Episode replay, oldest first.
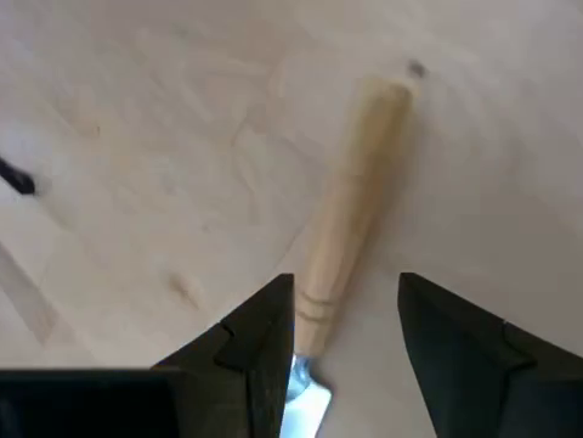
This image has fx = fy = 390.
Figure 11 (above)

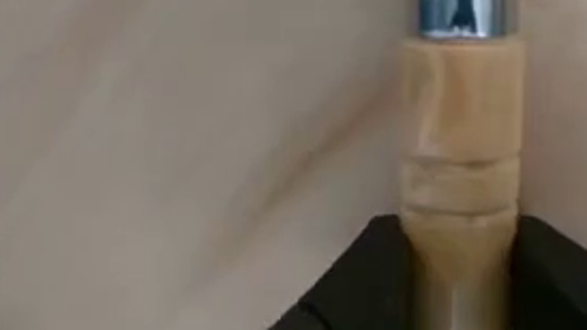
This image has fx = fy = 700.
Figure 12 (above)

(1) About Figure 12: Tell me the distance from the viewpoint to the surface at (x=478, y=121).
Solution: The surface at (x=478, y=121) sits about 84 mm away.
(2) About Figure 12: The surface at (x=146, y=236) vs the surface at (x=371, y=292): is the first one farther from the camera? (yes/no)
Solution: yes
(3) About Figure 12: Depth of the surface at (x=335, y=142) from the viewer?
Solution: Depth: 99 mm.
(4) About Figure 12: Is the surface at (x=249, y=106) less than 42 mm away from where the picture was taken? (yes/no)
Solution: no
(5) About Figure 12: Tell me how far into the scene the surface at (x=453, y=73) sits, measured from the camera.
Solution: It's roughly 83 mm from the lens.
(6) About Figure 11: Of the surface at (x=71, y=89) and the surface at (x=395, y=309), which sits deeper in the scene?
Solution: The surface at (x=71, y=89) sits farther back.
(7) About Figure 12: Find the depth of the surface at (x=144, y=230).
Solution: Around 109 mm.
